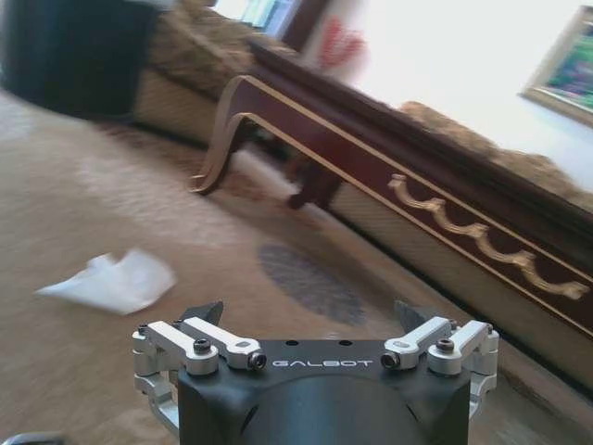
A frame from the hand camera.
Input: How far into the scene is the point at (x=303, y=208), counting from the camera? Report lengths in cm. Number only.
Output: 181.0
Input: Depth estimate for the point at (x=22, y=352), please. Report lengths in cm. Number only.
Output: 39.2
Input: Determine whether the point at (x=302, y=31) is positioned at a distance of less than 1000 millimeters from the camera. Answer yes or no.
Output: No
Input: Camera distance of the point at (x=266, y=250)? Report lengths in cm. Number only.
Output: 107.4
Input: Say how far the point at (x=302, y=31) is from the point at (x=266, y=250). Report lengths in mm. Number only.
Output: 2689
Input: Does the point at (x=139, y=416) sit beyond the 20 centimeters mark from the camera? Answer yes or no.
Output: Yes
